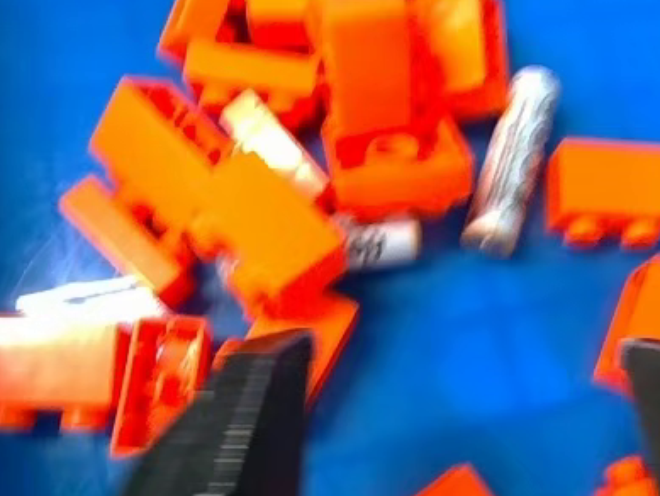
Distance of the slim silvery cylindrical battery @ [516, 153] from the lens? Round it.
~6 in
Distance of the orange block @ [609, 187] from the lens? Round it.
~6 in
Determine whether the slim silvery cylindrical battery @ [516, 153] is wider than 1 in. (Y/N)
N
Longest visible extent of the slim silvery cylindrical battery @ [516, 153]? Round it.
~2 in
